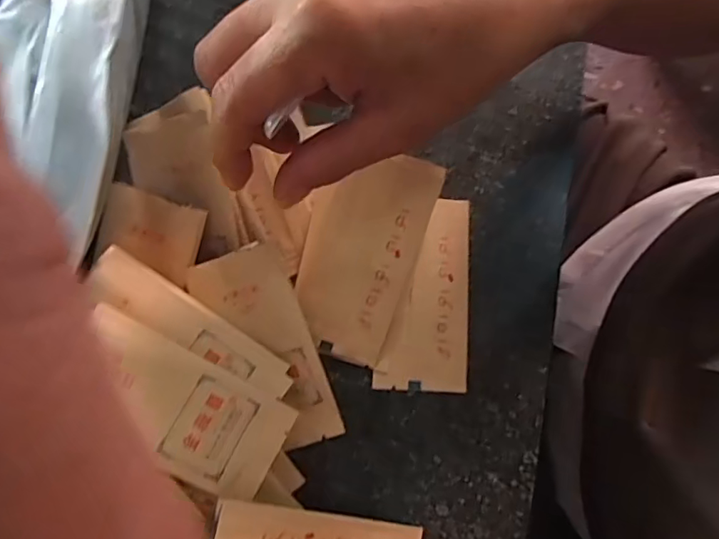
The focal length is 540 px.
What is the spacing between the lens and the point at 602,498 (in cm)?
29.6

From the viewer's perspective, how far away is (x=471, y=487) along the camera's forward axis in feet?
0.951

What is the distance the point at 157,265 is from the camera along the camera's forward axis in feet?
0.907

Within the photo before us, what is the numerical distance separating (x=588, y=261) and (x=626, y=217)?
47 mm

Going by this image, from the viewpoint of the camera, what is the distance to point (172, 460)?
0.808 feet

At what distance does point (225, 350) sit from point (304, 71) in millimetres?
144

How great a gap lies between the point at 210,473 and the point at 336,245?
0.128 meters

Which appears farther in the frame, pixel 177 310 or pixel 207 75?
pixel 177 310

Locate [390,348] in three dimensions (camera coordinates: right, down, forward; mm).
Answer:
(17, 44, 300)

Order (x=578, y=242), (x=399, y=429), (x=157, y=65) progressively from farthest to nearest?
(x=578, y=242), (x=157, y=65), (x=399, y=429)

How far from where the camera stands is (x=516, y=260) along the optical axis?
12.70 inches

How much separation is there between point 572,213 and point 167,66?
31.0 centimetres

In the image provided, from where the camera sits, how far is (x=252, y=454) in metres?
0.260

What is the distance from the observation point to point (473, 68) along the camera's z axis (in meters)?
0.190

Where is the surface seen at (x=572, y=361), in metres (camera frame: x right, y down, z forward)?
(0.139, 0.060, 0.359)

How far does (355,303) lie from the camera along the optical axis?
0.958 feet

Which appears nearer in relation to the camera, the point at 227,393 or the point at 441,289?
the point at 227,393

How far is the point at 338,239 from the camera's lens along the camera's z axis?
0.283m

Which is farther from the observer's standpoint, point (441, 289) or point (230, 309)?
point (441, 289)

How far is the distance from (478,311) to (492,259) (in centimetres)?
3.3

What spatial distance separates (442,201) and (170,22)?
215mm

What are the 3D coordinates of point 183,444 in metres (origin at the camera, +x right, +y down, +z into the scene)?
(-0.083, 0.082, 0.249)

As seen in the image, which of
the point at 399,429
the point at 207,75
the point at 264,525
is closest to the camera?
the point at 207,75
